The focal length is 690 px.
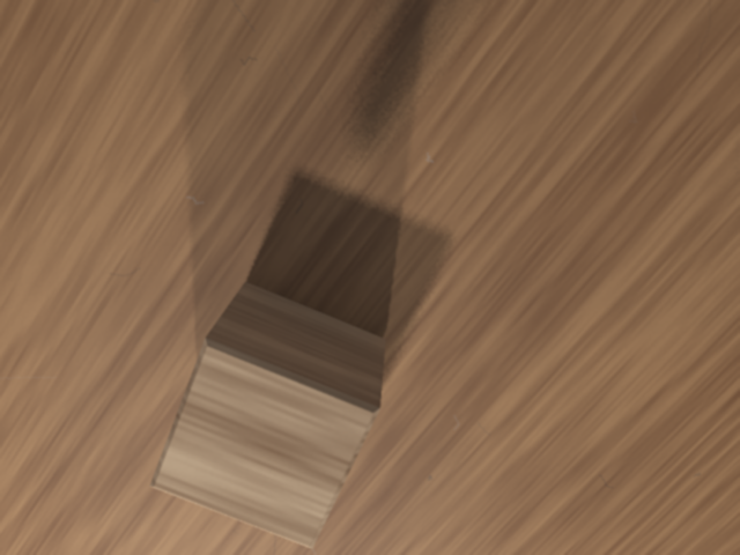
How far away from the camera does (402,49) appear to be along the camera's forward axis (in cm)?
18.8

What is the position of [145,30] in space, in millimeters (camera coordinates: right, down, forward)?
(-62, -68, 190)

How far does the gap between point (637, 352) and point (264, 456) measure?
11.6cm

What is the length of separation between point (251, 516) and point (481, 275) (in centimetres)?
9.3

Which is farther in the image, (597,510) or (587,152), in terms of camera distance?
(597,510)

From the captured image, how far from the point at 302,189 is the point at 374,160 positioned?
22mm

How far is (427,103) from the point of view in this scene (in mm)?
192

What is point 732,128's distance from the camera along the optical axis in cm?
19.0

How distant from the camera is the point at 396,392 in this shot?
21.9cm

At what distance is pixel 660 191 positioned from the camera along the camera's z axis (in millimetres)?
196

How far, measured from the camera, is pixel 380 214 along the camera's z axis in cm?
20.2

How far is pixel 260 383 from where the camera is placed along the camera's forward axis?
6.66 inches

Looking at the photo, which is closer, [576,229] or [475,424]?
[576,229]

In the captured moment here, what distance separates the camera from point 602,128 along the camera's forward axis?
19.1 cm

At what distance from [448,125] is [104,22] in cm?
9.8

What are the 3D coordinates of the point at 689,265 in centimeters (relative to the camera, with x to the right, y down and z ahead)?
(9.3, -0.4, 20.2)
